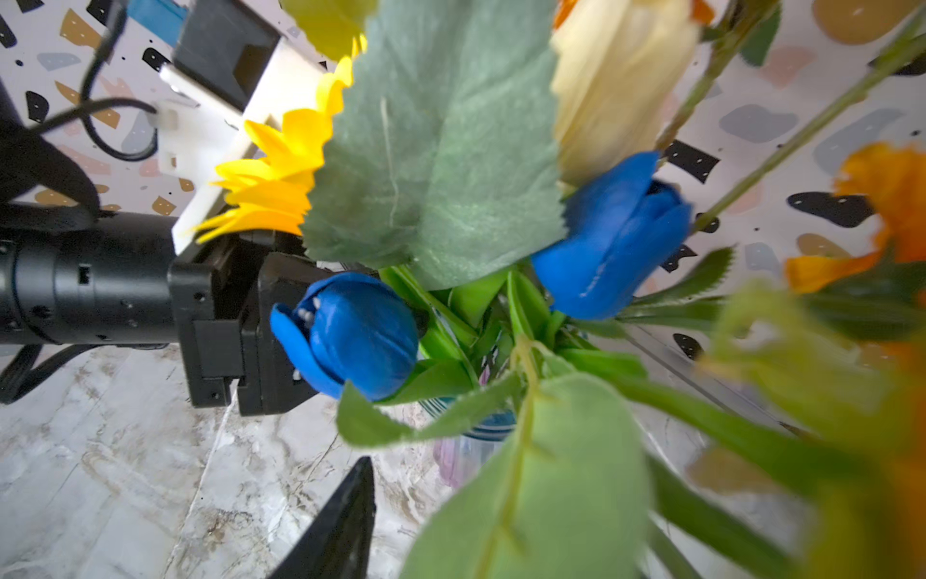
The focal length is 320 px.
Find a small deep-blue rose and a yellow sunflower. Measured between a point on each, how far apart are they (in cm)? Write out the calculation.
Small deep-blue rose: pixel (628, 227), depth: about 7.5 cm
Yellow sunflower: pixel (268, 184), depth: about 8.5 cm
Offset in the image plane: about 9.0 cm
Depth offset = 8.5 - 7.5 = 1.0 cm
Distance = sqrt(offset in the image plane^2 + depth offset^2) = sqrt(9.0^2 + 1.0^2) = 9.1 cm
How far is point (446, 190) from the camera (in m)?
0.08
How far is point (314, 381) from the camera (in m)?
0.09
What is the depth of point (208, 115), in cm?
12.6
